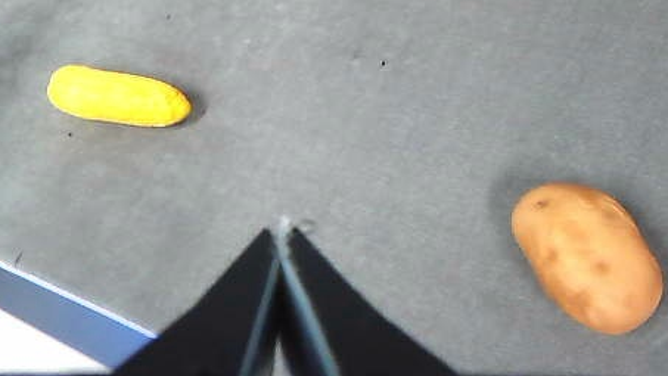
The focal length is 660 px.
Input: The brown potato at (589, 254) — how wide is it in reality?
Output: About 61 millimeters
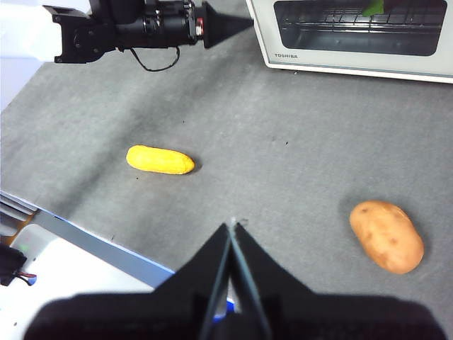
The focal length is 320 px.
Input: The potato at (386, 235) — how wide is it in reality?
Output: About 61 millimeters
